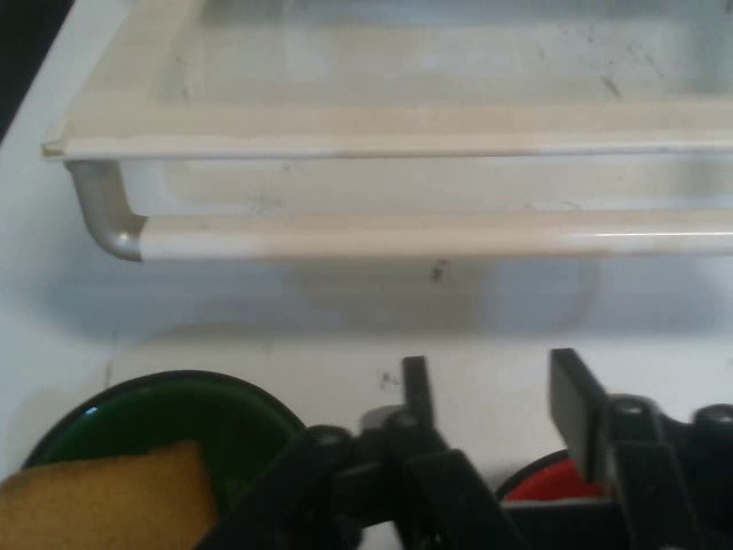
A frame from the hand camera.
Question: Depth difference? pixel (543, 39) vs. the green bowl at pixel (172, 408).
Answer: Around 4.5 inches

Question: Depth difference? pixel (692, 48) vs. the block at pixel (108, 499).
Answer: Around 5.2 inches

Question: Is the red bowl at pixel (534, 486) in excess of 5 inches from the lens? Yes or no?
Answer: Yes

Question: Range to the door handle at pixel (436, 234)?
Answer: Around 11.0 inches

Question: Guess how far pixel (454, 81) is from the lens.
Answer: Around 17.6 inches

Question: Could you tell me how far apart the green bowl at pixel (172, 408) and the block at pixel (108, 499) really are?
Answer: Around 1.9 inches

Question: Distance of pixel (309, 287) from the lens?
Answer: Around 16.1 inches

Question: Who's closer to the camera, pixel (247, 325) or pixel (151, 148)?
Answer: Pixel (151, 148)

